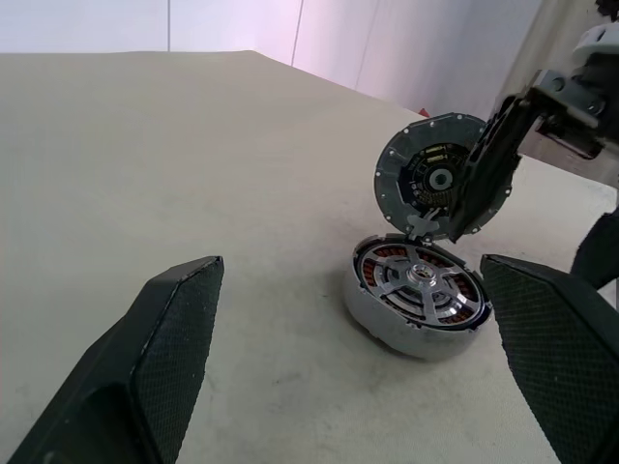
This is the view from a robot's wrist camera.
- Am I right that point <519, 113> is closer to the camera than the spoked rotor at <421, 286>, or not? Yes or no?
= yes
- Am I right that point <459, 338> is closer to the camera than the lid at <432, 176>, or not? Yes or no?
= yes
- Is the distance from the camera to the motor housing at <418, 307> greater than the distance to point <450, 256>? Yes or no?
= no
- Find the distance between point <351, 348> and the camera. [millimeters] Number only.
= 237
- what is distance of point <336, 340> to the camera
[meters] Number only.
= 0.240
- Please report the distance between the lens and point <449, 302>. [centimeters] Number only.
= 23.6
